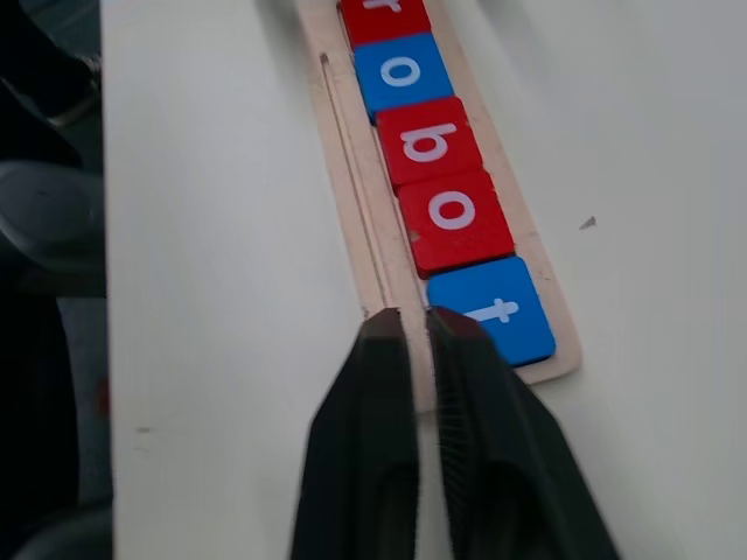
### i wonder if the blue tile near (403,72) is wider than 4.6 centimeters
No

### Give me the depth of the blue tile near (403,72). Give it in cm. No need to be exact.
15 centimeters

